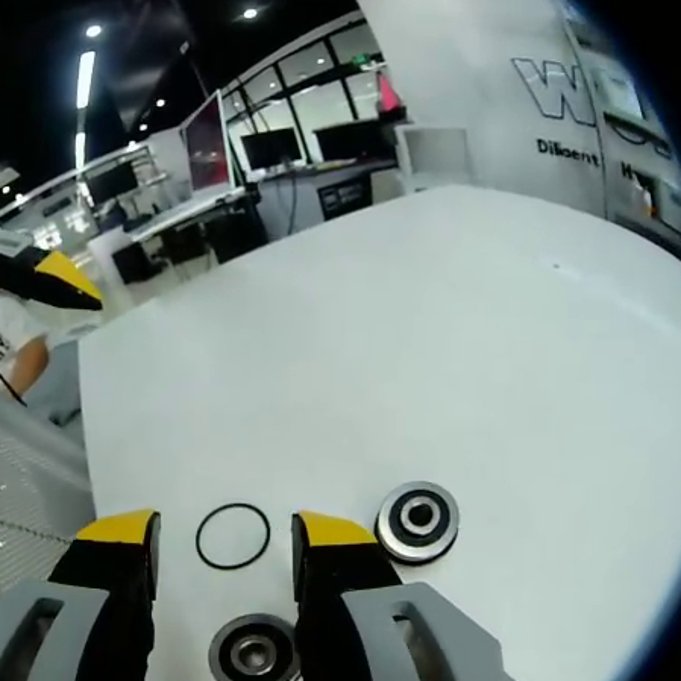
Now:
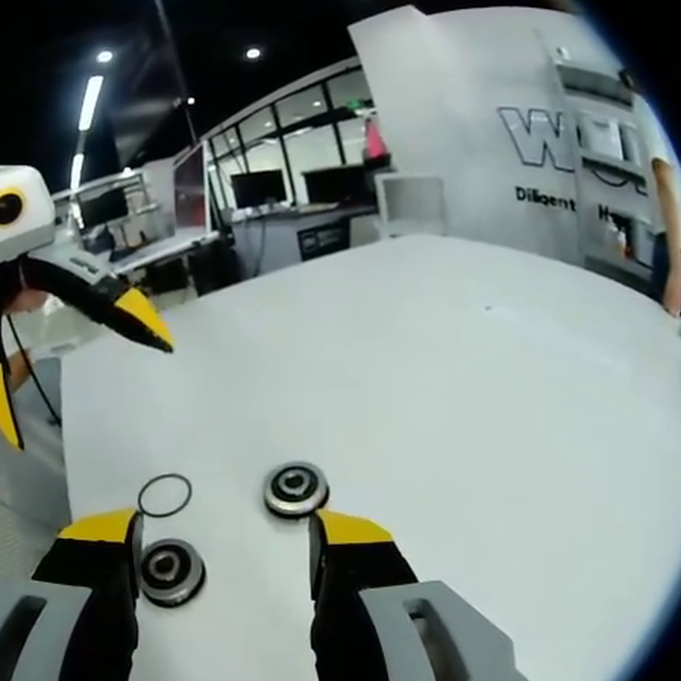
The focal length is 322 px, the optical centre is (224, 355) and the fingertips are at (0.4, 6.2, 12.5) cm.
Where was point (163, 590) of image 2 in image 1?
out of view
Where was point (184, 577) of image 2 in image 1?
[282, 671]
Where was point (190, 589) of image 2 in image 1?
out of view
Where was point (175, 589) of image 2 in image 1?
out of view
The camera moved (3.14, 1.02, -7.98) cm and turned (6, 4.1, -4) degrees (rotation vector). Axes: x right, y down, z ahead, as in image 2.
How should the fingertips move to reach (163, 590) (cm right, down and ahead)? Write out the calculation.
Same point in image 1: out of view, so can't triangulate
Depth by eye ~ 14.1 cm
Right of the camera ~ -3.4 cm
Down from the camera ~ 13.0 cm
Offset = (right, down, depth) - fingertips = (-3.4, 13.0, 14.1) - (0.4, 6.2, 12.5) = (-3.8, 6.8, 1.6) cm
If I closed now, would that point be between the fingertips? no
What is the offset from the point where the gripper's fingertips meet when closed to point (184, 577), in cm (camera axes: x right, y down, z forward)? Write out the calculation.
Same point in image 1: (282, 671)
Lens distortion: too large to triangulate
Depth by eye ~ 14.7 cm
Right of the camera ~ -2.2 cm
Down from the camera ~ 12.3 cm
Offset = (right, down, depth) - fingertips = (-2.2, 12.3, 14.7) - (0.4, 6.2, 12.5) = (-2.6, 6.1, 2.2) cm
If I closed now, would that point be between the fingertips? no
